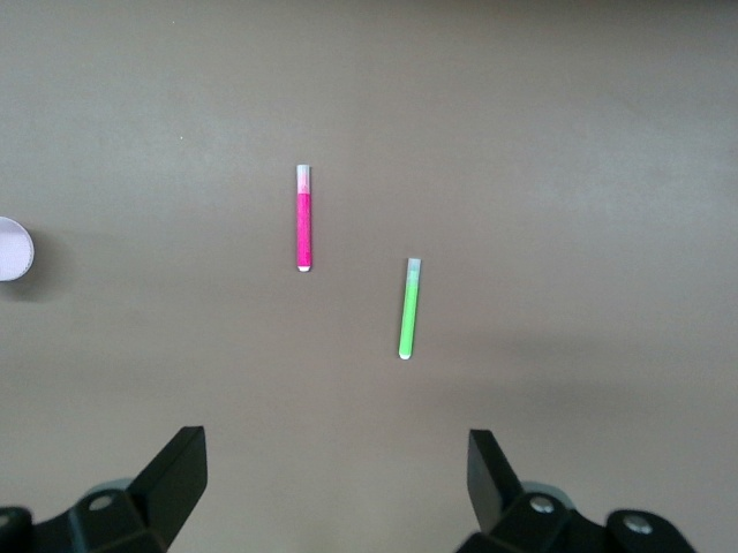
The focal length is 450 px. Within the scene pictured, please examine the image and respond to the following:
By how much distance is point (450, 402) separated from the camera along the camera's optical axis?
0.603 metres

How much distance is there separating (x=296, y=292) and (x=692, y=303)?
52.7 centimetres

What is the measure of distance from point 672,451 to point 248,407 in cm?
59.0

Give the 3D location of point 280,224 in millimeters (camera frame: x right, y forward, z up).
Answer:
(-116, 570, 69)

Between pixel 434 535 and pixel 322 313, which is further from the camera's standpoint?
pixel 434 535

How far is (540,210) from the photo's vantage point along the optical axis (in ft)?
1.880

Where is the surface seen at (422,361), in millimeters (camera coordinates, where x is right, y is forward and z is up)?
(67, 595, -110)

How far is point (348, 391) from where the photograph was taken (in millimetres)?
599

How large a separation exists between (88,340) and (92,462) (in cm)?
17.2

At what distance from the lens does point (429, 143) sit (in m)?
0.561

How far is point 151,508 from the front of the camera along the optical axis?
11.4 cm

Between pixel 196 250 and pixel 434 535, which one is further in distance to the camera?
pixel 434 535

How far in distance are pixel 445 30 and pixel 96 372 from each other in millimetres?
630

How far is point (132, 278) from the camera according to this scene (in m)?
0.575

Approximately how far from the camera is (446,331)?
591mm

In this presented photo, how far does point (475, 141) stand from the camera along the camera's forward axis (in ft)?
1.841

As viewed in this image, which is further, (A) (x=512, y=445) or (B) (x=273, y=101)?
(A) (x=512, y=445)

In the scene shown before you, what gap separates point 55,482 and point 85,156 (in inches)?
17.47

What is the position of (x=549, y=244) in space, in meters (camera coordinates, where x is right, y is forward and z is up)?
(0.231, 0.579, 0.044)

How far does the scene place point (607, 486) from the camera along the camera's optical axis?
622 millimetres

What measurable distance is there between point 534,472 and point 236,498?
0.415 meters
